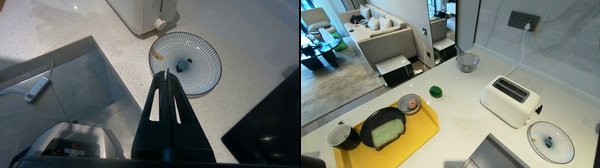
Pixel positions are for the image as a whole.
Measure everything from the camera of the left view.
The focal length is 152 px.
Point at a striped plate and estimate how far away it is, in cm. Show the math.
Location: (203, 77)
Endpoints: (152, 43), (219, 80)
Size in pixels = sqrt((219 - 152)^2 + (80 - 43)^2) = 77 px
True size ≈ 18.6 cm
Depth = focal length * true size / size in pixels = 152 * 18.6 / 77 = 36.7 cm
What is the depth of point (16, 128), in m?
1.04
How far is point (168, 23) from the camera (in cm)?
46.0
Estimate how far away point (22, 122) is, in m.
1.06
